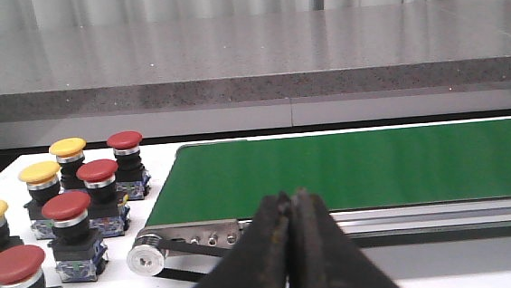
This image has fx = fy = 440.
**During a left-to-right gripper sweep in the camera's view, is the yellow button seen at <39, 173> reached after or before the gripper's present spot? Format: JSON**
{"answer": "before"}

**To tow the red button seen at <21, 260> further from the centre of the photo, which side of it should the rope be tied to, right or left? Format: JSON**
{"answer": "left"}

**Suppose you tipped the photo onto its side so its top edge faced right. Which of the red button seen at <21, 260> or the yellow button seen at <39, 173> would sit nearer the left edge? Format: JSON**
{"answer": "the red button"}

